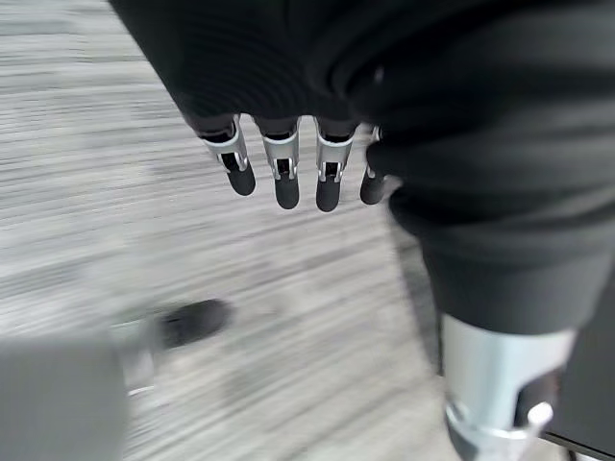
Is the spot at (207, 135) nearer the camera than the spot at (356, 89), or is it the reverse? the spot at (356, 89)
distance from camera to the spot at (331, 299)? about 72.7 centimeters
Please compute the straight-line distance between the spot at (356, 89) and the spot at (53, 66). about 65.8 centimeters
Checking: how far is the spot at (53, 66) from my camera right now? about 48.6 centimeters
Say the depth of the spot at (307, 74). about 7.1 centimeters
